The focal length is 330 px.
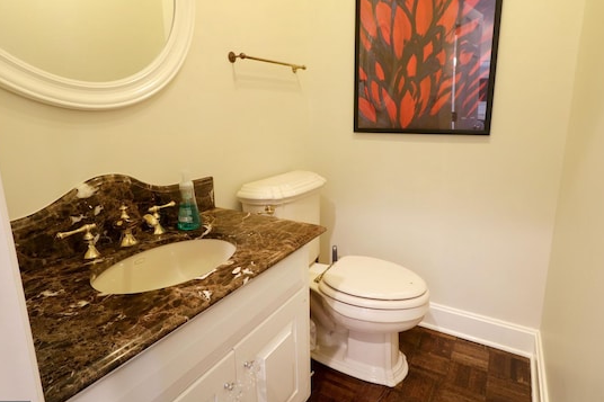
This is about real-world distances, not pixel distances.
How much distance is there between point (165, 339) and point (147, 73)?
862 mm

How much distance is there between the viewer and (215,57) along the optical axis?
135cm

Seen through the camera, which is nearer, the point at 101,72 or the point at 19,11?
the point at 19,11

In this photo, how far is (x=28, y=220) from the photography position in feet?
2.92

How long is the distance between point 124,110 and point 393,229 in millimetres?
1451

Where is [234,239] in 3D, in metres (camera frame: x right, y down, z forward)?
(-0.21, 0.12, 1.08)

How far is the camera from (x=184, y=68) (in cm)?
124

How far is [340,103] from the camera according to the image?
6.19 feet

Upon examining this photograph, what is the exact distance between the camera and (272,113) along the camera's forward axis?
1701 millimetres

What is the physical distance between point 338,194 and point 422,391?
3.56 ft

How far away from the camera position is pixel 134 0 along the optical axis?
108 centimetres

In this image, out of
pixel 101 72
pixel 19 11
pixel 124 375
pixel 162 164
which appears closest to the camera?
pixel 124 375

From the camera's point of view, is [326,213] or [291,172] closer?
[291,172]

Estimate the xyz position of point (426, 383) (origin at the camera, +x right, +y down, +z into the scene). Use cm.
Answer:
(57, 83, 153)

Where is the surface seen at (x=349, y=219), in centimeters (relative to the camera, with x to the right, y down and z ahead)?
(30, 11, 203)

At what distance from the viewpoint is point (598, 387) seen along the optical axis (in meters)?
0.71

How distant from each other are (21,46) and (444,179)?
1705 mm

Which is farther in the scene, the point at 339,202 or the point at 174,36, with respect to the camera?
the point at 339,202

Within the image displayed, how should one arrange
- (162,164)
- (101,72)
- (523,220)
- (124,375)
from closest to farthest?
(124,375) < (101,72) < (162,164) < (523,220)

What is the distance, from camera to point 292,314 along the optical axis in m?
1.12

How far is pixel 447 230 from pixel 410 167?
39 centimetres

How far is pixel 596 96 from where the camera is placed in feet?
3.13

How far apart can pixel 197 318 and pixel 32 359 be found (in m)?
0.39
